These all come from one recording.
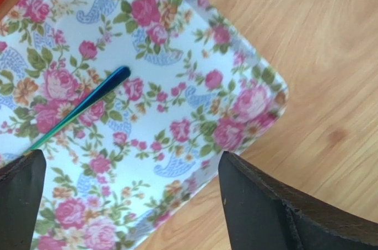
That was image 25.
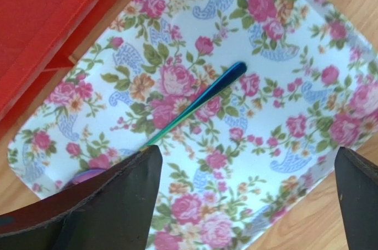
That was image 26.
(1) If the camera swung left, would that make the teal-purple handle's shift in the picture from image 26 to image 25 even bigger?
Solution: No.
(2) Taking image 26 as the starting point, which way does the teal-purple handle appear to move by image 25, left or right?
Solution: Left.
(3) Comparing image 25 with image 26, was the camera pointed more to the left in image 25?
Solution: No.
